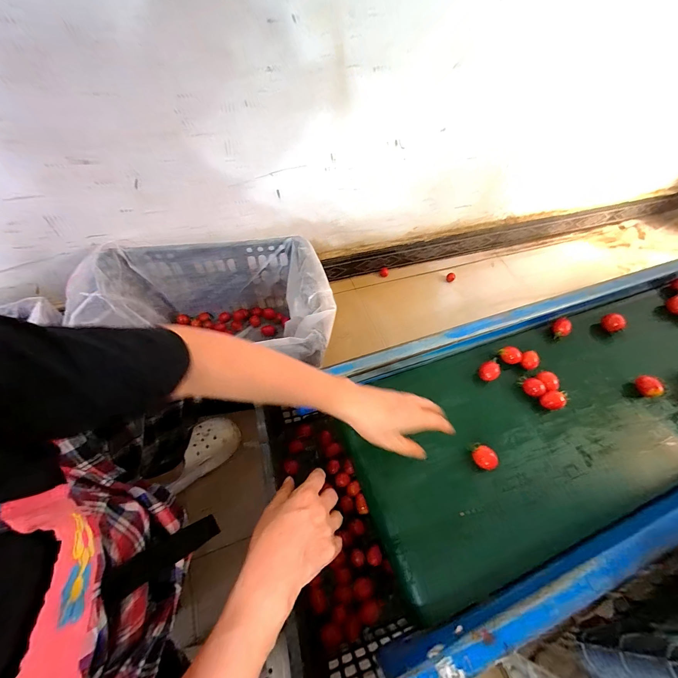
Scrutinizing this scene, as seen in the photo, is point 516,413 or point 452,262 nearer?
point 516,413

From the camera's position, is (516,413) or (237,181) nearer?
(516,413)

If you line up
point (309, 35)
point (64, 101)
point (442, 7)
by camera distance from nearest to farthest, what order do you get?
point (64, 101)
point (309, 35)
point (442, 7)

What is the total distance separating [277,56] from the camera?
1.789ft

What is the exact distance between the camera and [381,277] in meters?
1.05

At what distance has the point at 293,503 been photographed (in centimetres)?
30.1

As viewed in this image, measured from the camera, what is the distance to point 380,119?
71.2cm

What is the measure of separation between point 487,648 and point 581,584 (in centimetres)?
13.1

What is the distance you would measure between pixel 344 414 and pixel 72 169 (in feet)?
2.09

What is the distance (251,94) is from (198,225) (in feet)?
0.96

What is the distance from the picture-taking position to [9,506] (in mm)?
205

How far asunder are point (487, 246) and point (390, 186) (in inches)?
20.09

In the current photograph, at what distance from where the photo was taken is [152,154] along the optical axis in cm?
56.9

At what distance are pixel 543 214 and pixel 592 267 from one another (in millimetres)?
260

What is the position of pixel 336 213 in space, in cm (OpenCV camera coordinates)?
(-0.7, -34.8, 84.5)

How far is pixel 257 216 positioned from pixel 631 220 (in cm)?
152.5

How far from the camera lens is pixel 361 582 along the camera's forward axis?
1.890 feet

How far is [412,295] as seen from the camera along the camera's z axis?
1015mm

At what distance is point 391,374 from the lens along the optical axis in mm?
509

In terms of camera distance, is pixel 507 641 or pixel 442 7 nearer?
pixel 507 641

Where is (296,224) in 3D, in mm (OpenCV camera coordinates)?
(-115, -310, 821)

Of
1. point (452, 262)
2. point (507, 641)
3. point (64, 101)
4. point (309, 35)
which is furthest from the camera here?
point (452, 262)

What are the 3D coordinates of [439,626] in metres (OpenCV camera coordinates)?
(0.116, 0.331, 0.349)
